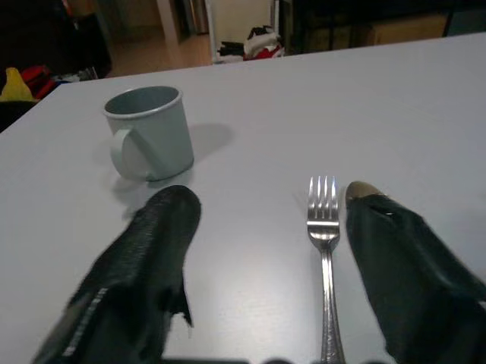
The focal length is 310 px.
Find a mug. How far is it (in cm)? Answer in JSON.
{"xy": [150, 148], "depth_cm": 30.2}
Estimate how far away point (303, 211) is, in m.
0.27
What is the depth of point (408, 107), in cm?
40.8
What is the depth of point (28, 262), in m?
0.26
